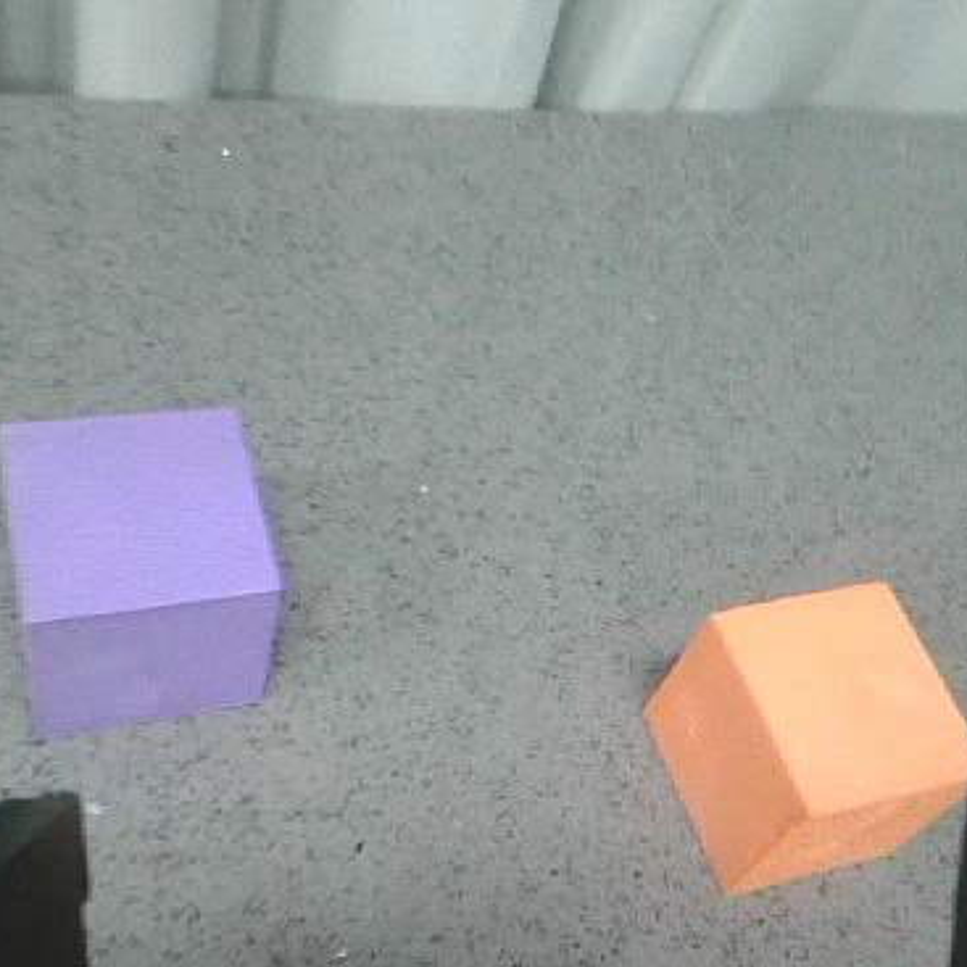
In this image, the depth of the purple block at (143, 554) is roughly 0.320 metres.
The width across the orange block at (812, 736) works out to 0.081 metres.
The breadth of the purple block at (143, 554) is about 0.060 metres.
